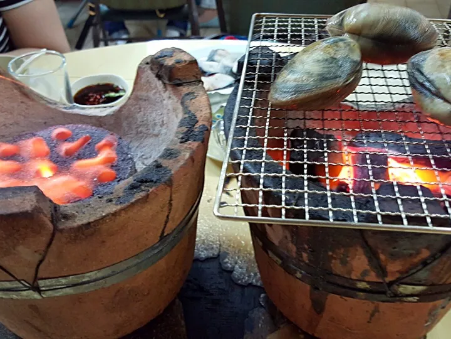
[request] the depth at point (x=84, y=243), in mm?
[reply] Roughly 409 mm from the viewpoint.
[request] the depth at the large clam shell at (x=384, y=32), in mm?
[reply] Roughly 500 mm from the viewpoint.
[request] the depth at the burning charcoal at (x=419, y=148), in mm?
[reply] Roughly 505 mm from the viewpoint.
